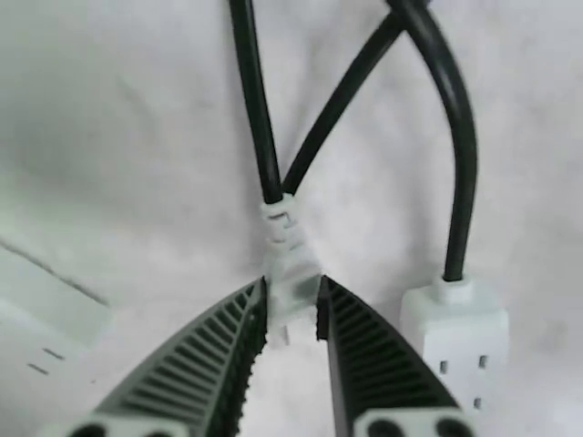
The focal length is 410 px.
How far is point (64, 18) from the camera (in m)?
0.11
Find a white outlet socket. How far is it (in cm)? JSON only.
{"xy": [455, 322], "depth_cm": 12.7}
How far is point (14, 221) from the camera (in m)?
0.14
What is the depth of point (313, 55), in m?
0.11
